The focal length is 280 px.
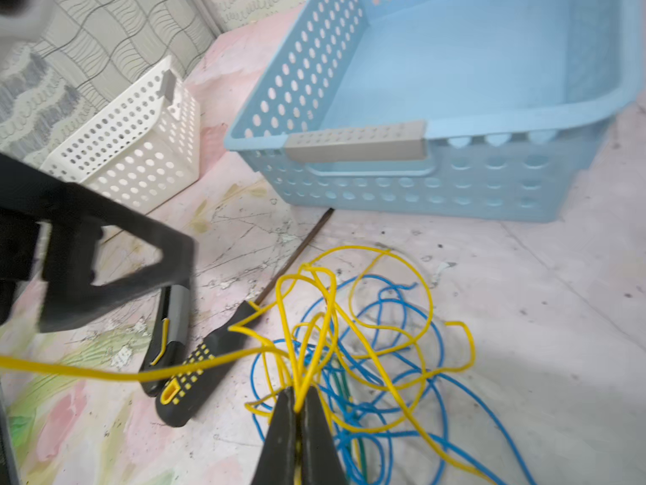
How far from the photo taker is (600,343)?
0.143 metres

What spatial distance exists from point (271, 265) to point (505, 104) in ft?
0.689

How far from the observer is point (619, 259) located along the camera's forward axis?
0.511 ft

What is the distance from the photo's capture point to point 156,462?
0.192 meters

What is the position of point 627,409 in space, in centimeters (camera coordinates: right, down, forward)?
(12.3, 6.4, 13.0)

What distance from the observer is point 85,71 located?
18.94 inches

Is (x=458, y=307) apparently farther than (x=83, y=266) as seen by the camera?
Yes

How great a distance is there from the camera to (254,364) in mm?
200

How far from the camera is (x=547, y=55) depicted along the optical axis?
229mm

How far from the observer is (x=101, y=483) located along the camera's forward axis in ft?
0.660

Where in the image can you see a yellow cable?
(300, 389)

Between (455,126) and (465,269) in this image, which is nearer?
(455,126)

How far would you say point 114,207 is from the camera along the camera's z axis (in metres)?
0.121

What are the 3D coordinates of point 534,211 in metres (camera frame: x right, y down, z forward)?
(0.113, -0.015, 0.166)

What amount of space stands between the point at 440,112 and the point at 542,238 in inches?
4.89

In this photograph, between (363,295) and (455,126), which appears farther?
(363,295)

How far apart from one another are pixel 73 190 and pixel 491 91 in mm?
286

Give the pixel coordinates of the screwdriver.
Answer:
(194, 379)

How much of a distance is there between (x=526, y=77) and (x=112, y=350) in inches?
16.75
